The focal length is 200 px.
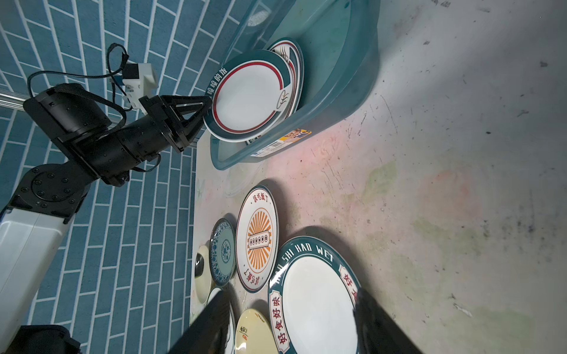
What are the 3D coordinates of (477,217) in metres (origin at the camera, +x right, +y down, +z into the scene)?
(0.154, 0.026, 0.160)

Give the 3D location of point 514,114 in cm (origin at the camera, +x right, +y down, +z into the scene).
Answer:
(17.3, -4.9, 15.1)

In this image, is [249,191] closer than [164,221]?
Yes

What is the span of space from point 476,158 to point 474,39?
99 mm

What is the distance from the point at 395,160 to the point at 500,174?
0.256 feet

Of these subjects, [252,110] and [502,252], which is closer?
[502,252]

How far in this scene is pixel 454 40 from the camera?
0.604 feet

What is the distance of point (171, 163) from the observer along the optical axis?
32.33 inches

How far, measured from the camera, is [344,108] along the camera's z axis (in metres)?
0.241

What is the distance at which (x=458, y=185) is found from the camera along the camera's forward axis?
171 mm

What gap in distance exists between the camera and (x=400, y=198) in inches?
8.10

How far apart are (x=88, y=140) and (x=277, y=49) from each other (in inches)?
13.00

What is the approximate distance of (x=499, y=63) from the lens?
0.160 metres

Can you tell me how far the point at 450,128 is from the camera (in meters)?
0.180

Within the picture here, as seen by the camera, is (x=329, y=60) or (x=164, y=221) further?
(x=164, y=221)

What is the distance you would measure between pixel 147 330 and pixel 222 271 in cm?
41.3

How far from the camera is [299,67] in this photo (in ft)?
0.998

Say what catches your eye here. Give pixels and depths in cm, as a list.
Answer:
- lettered plate (316,300): 27.4 cm
